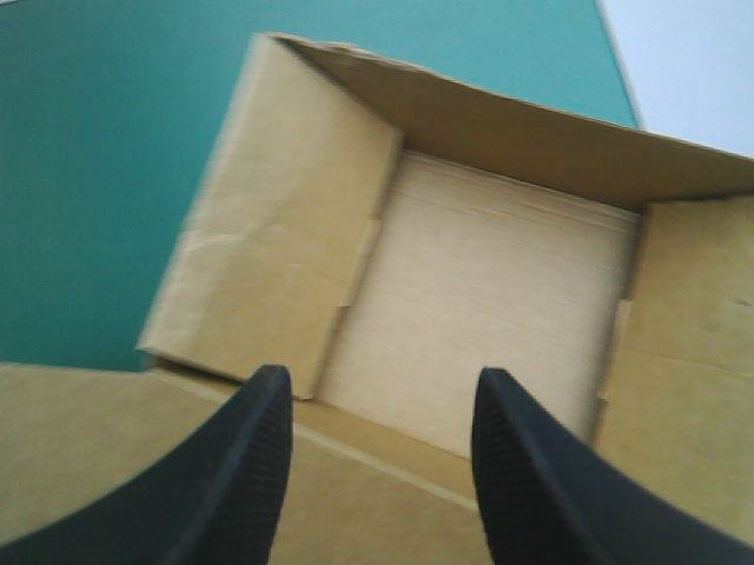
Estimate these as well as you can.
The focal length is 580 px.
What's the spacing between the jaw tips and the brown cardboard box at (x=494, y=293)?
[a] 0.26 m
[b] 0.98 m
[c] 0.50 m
a
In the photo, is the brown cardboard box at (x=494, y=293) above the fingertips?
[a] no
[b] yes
b
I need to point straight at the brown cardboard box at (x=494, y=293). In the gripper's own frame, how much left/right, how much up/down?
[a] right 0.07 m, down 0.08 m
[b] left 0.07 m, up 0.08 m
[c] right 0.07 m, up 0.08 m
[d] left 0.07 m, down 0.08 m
a
